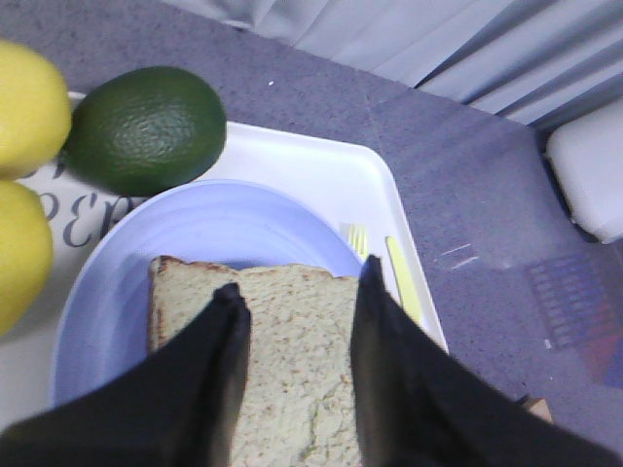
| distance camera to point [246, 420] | 0.217m |
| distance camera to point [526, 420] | 0.069m |
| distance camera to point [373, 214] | 0.437m |
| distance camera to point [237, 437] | 0.212m |
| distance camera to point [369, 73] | 0.538m |
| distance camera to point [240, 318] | 0.109m |
